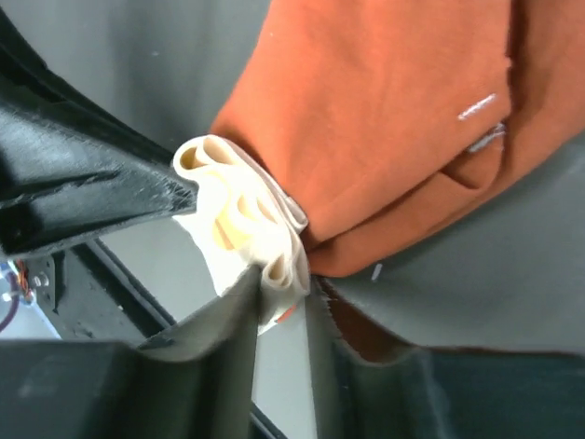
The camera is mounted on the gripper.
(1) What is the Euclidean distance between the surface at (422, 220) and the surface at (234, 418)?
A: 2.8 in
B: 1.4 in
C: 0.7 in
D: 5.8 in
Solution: A
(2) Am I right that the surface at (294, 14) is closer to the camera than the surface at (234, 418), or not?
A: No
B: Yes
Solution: A
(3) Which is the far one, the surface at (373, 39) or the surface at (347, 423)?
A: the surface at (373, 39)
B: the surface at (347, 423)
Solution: A
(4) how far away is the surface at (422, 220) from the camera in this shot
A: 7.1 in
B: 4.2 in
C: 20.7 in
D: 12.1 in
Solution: B
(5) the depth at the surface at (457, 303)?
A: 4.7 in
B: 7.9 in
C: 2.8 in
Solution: A
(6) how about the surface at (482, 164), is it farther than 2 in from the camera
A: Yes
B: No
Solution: A
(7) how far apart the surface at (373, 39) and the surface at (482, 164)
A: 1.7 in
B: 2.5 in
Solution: A
